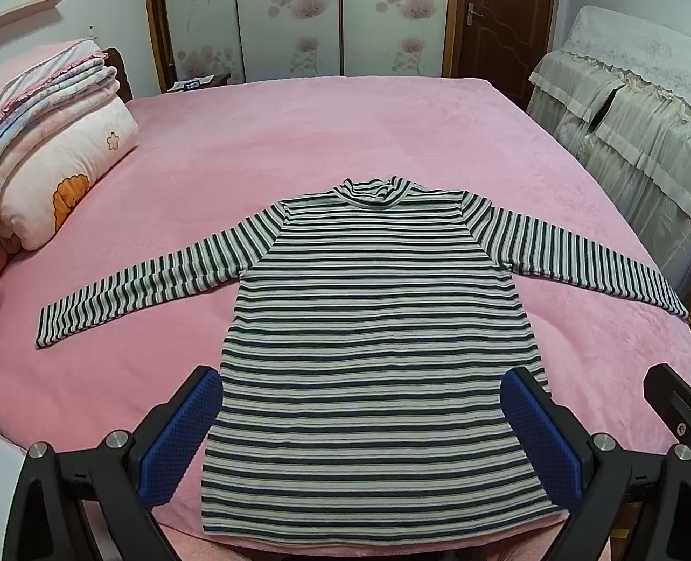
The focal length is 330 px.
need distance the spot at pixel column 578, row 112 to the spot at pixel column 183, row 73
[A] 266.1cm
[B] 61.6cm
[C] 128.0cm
[A] 266.1cm
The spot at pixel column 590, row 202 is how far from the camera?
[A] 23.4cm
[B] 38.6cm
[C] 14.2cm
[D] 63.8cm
[D] 63.8cm
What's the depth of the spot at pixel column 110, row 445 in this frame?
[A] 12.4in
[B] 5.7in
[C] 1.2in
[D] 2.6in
[D] 2.6in
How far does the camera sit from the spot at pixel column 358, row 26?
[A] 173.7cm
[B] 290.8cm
[A] 173.7cm
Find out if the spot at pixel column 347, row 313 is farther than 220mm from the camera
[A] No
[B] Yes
[B] Yes
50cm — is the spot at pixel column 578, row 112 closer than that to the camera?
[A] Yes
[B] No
[B] No
